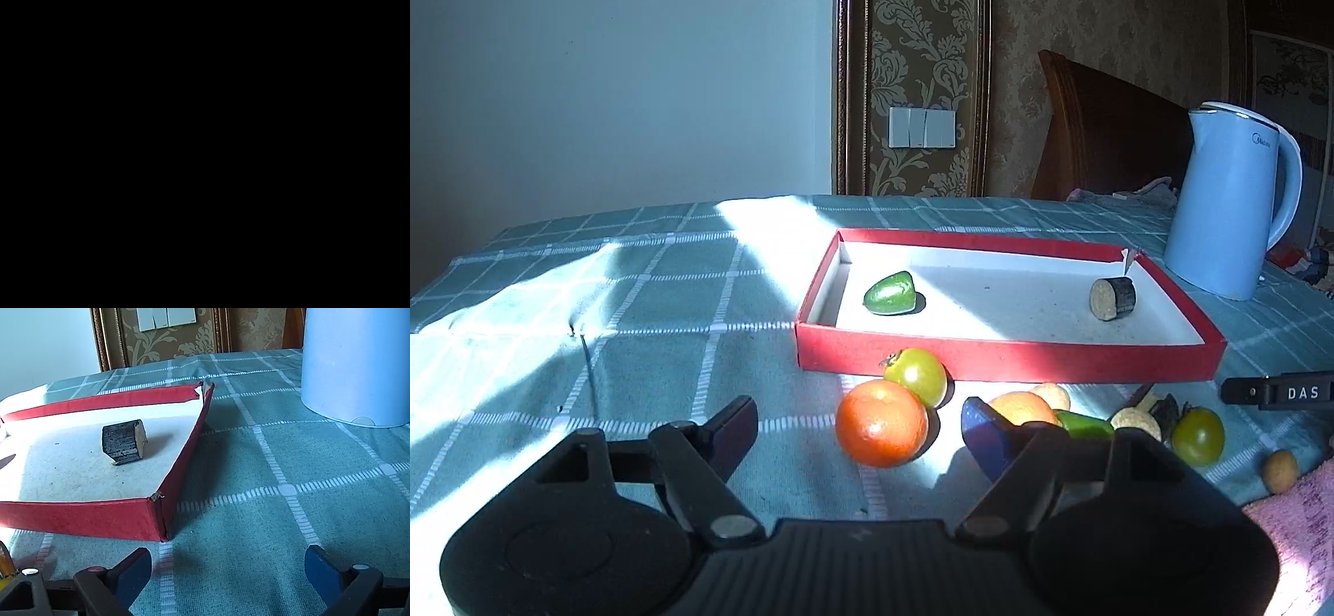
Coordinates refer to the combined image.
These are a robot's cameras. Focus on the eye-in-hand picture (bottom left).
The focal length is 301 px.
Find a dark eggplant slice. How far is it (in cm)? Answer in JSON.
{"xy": [122, 442], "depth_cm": 23.6}
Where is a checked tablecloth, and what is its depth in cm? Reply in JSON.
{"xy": [351, 494], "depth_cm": 20.6}
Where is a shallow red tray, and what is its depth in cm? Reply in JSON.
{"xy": [70, 513], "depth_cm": 16.5}
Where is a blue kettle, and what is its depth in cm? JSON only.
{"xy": [363, 326], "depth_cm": 24.9}
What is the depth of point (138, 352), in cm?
79.4
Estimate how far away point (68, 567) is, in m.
0.165
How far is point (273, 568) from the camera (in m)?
0.161
